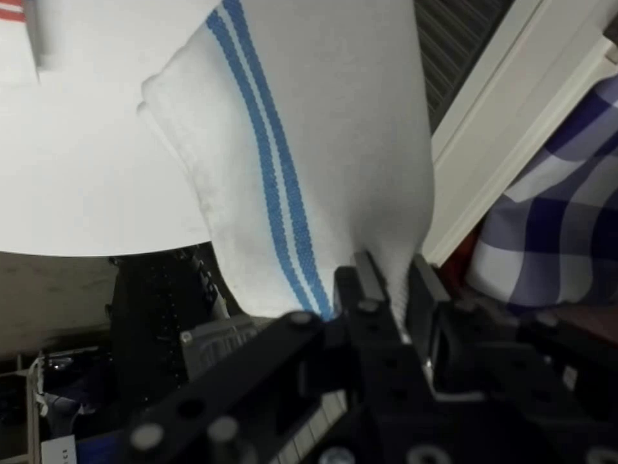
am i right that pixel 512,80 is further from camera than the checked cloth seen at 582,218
no
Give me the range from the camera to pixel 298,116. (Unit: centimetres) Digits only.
16.7
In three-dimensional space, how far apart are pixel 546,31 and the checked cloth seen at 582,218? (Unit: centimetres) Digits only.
18.5
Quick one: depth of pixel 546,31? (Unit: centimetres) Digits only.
26.2
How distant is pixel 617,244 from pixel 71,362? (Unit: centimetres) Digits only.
230.2
